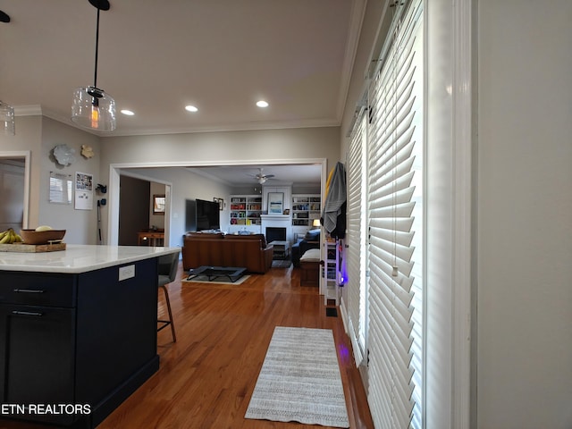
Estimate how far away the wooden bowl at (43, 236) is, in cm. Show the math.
Edge pixels: (20, 235), (64, 236)
Physical span: about 30.7 cm
Span in the image = sqrt((64 - 20)^2 + (236 - 235)^2) = 44 px
Focal length: about 240 px
Depth = focal length * physical span / span in the image = 240 * 30.7 / 44 = 167.5 cm
